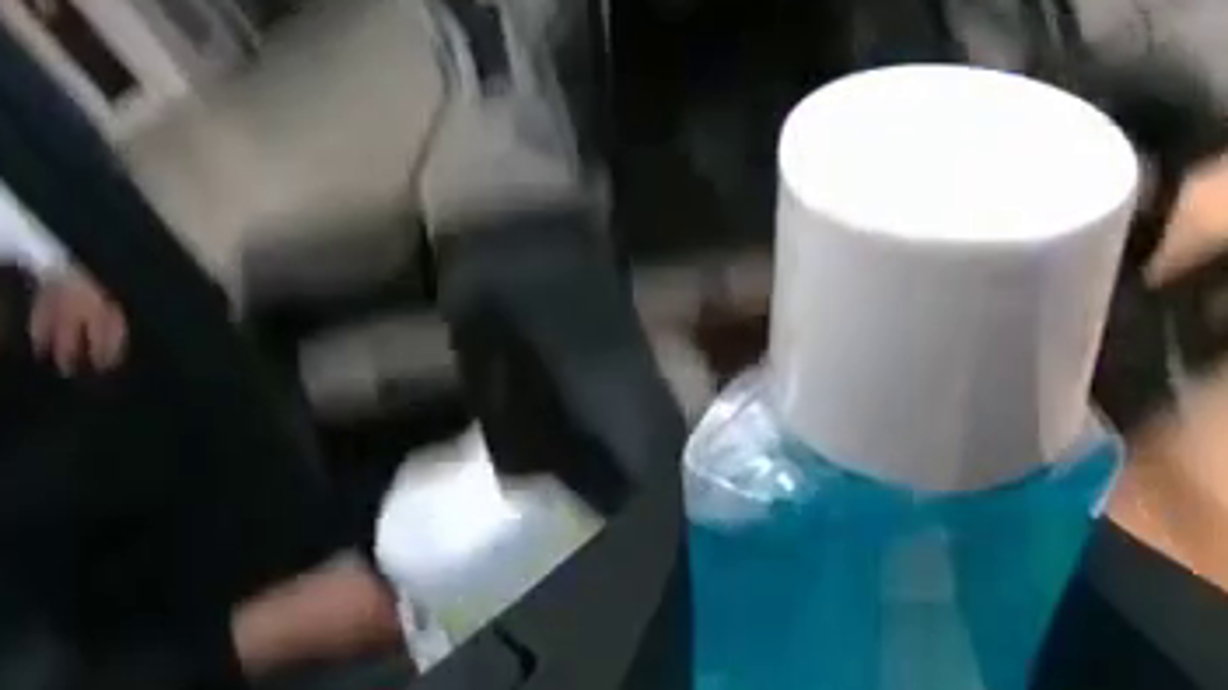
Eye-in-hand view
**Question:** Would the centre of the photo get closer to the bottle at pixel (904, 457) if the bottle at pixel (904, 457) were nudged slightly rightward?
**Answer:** no

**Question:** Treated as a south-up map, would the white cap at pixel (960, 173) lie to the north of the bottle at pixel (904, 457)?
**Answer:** no

